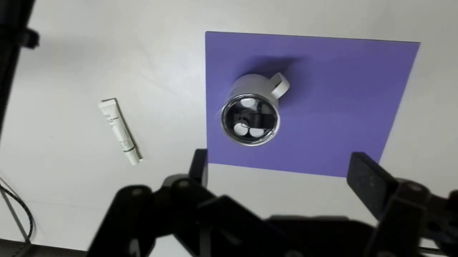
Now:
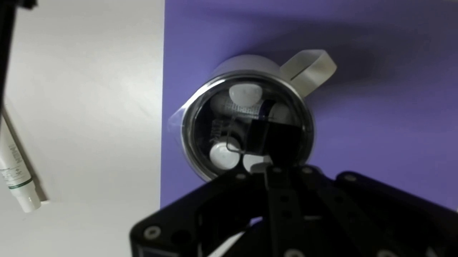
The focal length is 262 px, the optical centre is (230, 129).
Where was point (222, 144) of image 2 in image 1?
[239, 123]
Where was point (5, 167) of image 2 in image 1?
[122, 140]
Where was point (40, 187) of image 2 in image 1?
[138, 151]
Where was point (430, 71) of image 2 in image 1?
[355, 74]
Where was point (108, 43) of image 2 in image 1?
[175, 70]
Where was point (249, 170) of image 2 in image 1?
[252, 135]
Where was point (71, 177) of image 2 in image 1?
[155, 144]
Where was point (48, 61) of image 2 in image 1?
[143, 82]
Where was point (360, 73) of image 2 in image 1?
[315, 77]
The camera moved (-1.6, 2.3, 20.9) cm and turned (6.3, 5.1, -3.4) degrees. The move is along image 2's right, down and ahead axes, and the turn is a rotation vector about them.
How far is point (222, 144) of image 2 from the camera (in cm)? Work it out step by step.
Same point in image 1: (239, 123)
Lens distortion: small
Without the rotation = (239, 123) rotated by (-6.3, -5.1, 3.4) degrees = (215, 152)
Parallax in y = 152 − 144 = 8 px, too small to triangulate
Depth ≈ 17.7 cm
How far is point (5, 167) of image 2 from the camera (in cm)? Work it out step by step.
Same point in image 1: (122, 140)
Lens distortion: small
Without the rotation = (122, 140) rotated by (-6.3, -5.1, 3.4) degrees = (91, 163)
Parallax in x = 91 − 5 = 86 px
Pixels from centre = 91 − 230 = -139 px
Depth = (focal length × move right − pixels from centre × move ahead) / parallax = (262 × (-1.6) − (-139) × 20.9) / 86 = (-419.2 − (-2905.1)) / 86 = 2485.9 / 86 = 28.9 cm
